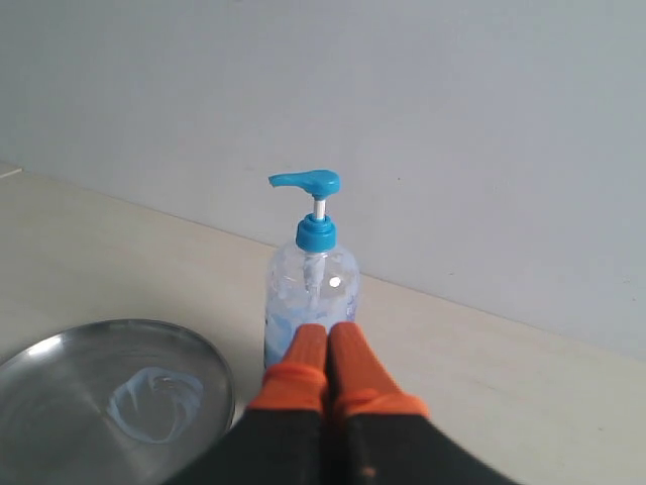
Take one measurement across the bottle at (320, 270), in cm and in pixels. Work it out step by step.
True size ≈ 8.2 cm
Endpoints: (269, 268), (358, 272)
Size in the image = √((358 − 269)² + (272 − 268)²) = 89 px
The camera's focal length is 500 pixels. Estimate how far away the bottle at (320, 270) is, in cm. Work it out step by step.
Depth = focal length × true size / size in the image = 500 × 8.2 / 89 = 46.1 cm
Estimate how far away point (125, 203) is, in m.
0.937
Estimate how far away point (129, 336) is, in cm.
60.5
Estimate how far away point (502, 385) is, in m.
0.579
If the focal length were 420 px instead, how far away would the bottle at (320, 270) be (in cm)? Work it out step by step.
Depth = focal length × true size / size in the image = 420 × 8.2 / 89 = 38.7 cm
